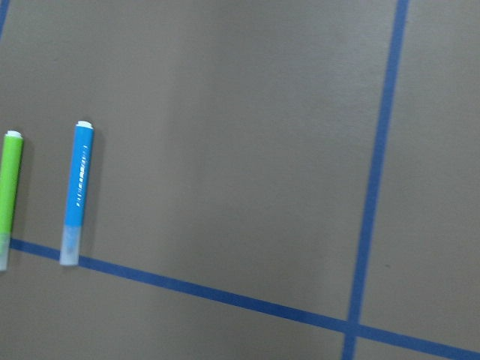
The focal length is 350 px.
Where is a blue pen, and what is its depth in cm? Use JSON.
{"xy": [84, 130], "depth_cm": 34.3}
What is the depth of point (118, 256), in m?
0.33
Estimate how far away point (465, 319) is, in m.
0.29
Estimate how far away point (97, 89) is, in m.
0.35
